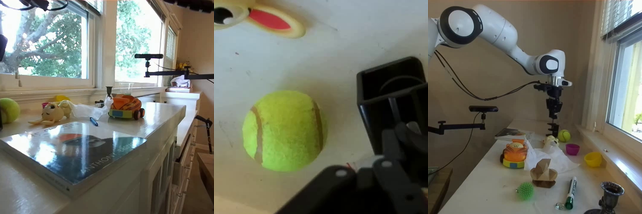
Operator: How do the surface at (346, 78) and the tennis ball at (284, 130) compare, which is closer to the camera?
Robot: tennis ball at (284, 130)
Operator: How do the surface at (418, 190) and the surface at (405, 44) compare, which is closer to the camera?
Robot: surface at (418, 190)
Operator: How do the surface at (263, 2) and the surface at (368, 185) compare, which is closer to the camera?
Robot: surface at (368, 185)
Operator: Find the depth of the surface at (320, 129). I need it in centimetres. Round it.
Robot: 23
